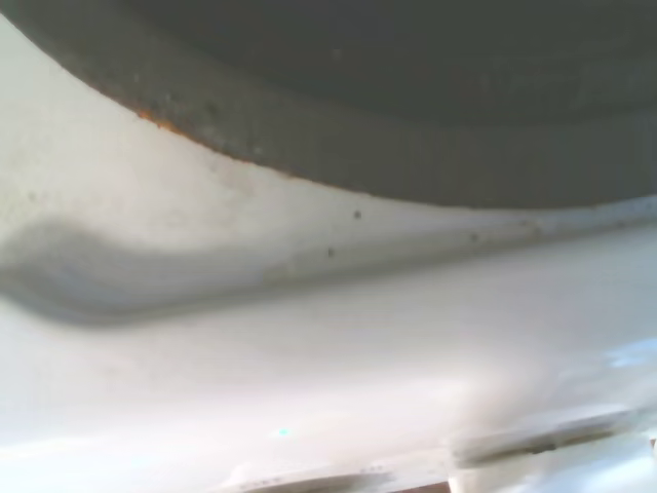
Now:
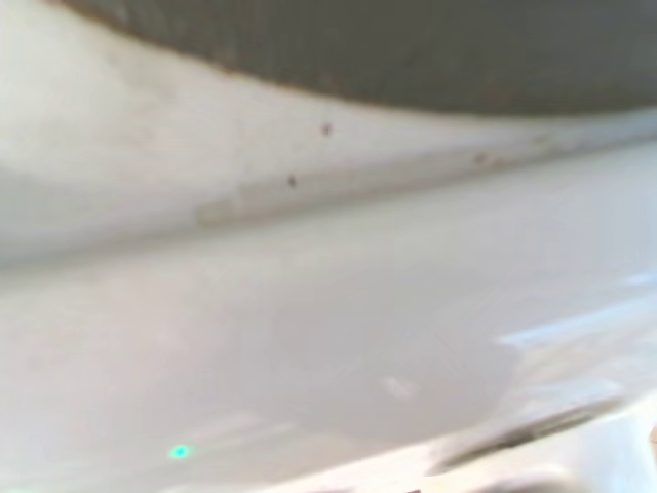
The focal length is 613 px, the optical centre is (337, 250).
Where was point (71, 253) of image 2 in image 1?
[183, 301]
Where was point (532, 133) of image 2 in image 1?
[516, 218]
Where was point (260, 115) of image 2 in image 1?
[310, 205]
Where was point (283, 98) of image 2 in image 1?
[327, 193]
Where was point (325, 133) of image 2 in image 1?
[356, 217]
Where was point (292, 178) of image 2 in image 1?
[330, 250]
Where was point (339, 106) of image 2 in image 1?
[367, 198]
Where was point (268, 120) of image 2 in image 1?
[316, 209]
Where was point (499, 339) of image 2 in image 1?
[473, 375]
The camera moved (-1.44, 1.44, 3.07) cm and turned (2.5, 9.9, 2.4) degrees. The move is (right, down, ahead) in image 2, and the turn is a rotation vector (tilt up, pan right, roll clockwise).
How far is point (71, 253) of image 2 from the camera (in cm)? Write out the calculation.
Match in image 1: (183, 301)
Lens distortion: small
Corrected for the turn = (183, 301) rotated by (-2.5, -9.9, -2.4) degrees = (66, 341)
Disparity in y = 341 - 253 = 88 px
Pixels from centre = 341 - 250 = 91 px
Depth = (focal length * move down - pixels from centre * move ahead) / disparity = (613 * 1.44 - 91 * 3.07) / 88 = (882.72 - 279.37) / 88 = 603.35 / 88 = 6.9 cm
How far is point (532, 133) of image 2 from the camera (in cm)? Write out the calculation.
Match in image 1: (516, 218)
Lens distortion: small
Corrected for the turn = (516, 218) rotated by (-2.5, -9.9, -2.4) degrees = (404, 240)
Disparity in x = 404 - 532 = -128 px
Pixels from centre = 404 - 337 = 67 px
Depth = (focal length * move right - pixels from centre * move ahead) / disparity = (613 * (-1.44) - 67 * 3.07) / (-128) = (-882.72 - 205.69) / (-128) = -1088.41 / (-128) = 8.5 cm
